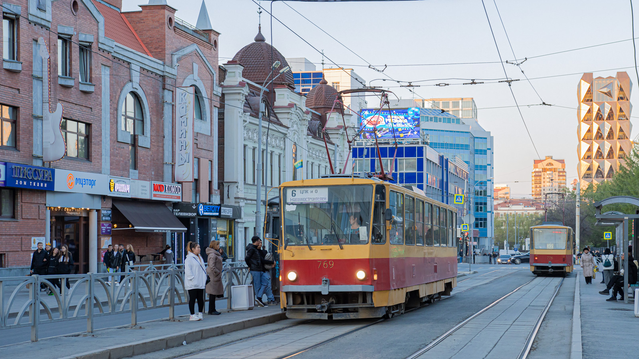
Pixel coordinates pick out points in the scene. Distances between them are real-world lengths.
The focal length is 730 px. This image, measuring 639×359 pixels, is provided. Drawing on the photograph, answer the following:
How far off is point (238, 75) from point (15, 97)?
17428 mm

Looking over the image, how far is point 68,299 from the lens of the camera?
11.1m

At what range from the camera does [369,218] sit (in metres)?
14.7

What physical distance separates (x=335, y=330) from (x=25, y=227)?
15.4 meters

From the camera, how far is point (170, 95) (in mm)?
34656

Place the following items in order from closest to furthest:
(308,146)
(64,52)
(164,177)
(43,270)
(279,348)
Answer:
1. (279,348)
2. (43,270)
3. (64,52)
4. (164,177)
5. (308,146)

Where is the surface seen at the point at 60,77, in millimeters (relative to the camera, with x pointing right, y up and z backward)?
(-9460, 3733, -26656)

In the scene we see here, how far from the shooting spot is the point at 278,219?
1817 centimetres

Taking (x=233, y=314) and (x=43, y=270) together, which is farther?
(x=43, y=270)

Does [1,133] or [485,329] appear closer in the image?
[485,329]

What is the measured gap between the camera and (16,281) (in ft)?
33.9

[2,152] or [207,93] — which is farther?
[207,93]

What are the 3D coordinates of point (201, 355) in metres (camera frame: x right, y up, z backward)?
(-1.70, -2.55, -10.56)

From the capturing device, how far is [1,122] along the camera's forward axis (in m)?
24.2

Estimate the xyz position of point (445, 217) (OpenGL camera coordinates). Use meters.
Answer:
(3.68, -1.13, -21.34)

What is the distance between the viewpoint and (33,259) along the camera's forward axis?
73.2ft

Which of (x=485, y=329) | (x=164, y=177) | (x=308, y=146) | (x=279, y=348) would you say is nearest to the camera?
(x=279, y=348)

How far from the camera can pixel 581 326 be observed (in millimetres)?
14367

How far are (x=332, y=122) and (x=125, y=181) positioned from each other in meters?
29.4

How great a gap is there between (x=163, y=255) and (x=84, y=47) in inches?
409

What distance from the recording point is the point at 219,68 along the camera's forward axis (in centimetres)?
4128

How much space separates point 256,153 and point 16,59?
2018cm

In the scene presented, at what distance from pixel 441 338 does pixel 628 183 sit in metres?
47.2
